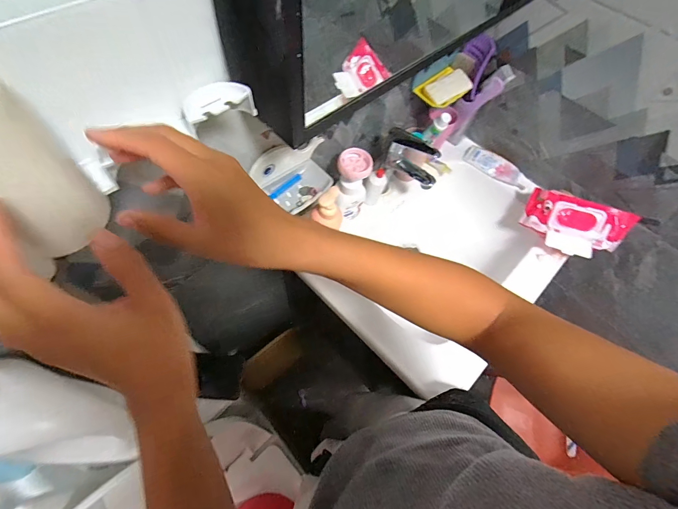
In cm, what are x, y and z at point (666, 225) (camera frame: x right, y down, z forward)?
(65.7, -5.8, 66.5)

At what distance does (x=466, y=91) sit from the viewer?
0.701 metres

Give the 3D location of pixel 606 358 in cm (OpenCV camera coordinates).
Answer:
(18.6, 7.2, 23.1)

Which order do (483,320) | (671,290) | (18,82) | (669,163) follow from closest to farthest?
(18,82)
(483,320)
(669,163)
(671,290)

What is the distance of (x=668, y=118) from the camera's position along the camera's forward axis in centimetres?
57.5

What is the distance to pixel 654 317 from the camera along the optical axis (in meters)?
0.784

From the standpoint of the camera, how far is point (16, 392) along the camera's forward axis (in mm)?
351

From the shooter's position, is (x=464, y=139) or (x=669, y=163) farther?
(x=464, y=139)

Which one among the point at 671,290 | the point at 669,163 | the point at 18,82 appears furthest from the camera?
the point at 671,290

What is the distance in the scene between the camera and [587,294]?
2.889ft

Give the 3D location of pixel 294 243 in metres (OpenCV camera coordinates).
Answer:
(-0.033, -0.008, 0.245)

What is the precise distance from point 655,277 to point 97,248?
3.296 ft

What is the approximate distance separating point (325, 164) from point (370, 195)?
13.8cm

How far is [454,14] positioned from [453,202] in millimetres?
409

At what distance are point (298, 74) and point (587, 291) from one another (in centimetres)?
93.5

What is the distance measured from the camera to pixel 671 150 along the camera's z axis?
0.598 m

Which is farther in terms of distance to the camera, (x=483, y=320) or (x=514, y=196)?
(x=514, y=196)

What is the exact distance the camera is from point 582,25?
57.7cm

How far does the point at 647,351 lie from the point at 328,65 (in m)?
1.190

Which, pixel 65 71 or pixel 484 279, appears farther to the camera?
pixel 484 279

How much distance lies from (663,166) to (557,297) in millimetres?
436

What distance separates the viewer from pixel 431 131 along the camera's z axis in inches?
26.62

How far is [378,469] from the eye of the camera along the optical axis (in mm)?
357
